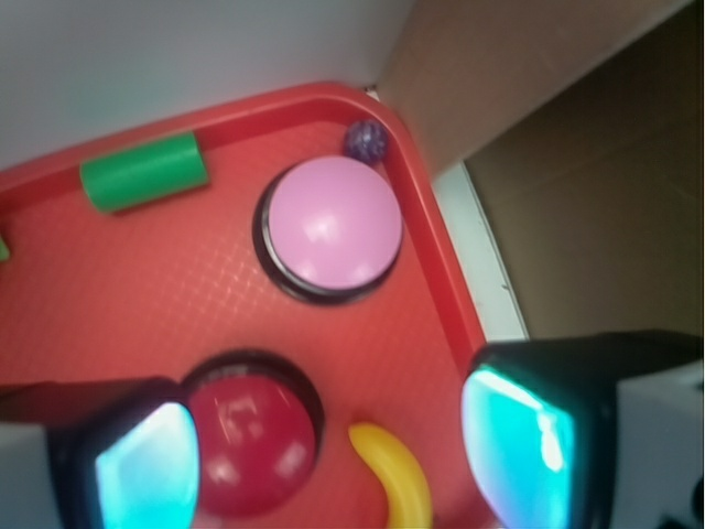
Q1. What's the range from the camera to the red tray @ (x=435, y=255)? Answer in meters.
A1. 0.218 meters.

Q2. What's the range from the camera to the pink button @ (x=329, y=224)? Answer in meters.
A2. 0.184 meters.

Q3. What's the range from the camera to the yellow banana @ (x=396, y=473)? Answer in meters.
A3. 0.188 meters.

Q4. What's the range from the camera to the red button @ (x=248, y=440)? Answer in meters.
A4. 0.162 meters.

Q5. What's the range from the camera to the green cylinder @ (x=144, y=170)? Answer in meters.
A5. 0.184 meters.

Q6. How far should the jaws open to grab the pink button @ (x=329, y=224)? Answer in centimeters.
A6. 7.2 centimeters.

